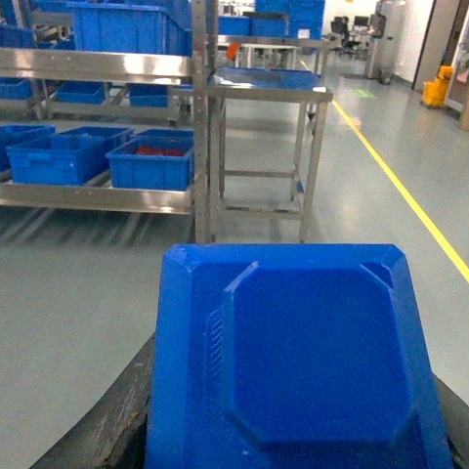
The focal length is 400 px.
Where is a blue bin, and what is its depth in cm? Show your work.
Pixel: (134, 171)
Edges: (109, 160), (190, 164)
Apparent span = √((190 - 109)² + (164 - 160)²) = 81 px
Actual span ≈ 34.8 cm
Distance = focal length · actual span / apparent span = 400 · 34.8 / 81 = 171.9 cm
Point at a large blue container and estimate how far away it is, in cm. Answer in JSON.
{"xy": [293, 361], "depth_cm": 6.3}
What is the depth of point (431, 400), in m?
0.066
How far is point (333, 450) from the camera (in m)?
0.062
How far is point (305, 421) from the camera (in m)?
0.061
